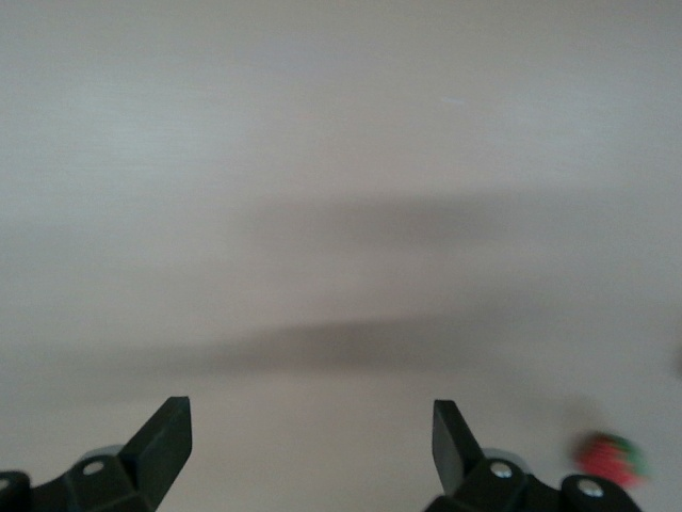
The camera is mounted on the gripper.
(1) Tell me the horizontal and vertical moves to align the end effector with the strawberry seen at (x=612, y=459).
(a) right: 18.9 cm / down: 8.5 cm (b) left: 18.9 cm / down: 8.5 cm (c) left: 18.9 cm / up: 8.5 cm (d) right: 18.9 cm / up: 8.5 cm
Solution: a
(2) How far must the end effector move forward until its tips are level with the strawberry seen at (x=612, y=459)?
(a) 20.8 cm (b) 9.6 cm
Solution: b
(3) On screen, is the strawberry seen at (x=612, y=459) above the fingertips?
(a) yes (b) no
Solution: b
